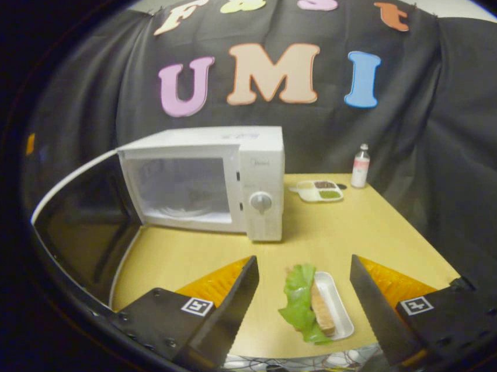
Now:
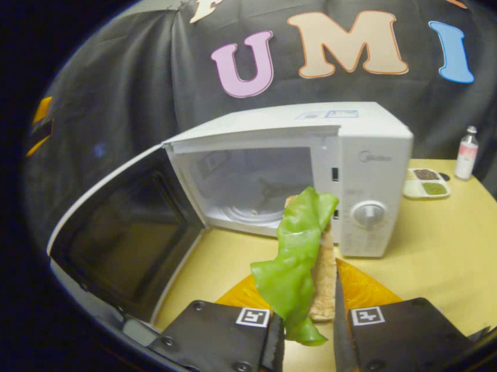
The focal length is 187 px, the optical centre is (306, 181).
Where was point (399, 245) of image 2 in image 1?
[297, 234]
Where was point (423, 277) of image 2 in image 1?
[317, 258]
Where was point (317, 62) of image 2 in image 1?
[243, 90]
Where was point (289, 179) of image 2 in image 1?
[208, 185]
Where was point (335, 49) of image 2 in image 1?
[260, 79]
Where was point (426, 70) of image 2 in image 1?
[333, 98]
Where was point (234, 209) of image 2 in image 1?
[167, 208]
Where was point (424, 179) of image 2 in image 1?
[322, 188]
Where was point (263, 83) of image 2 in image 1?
[196, 105]
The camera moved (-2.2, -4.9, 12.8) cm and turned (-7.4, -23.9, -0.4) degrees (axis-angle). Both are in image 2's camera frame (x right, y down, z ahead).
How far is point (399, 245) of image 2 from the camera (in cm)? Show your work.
Same point in image 1: (297, 234)
Lens distortion: too large to triangulate
Depth by eye ~ 32.6 cm
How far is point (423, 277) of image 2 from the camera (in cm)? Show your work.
Same point in image 1: (317, 258)
Lens distortion: too large to triangulate
Depth by eye ~ 24.5 cm
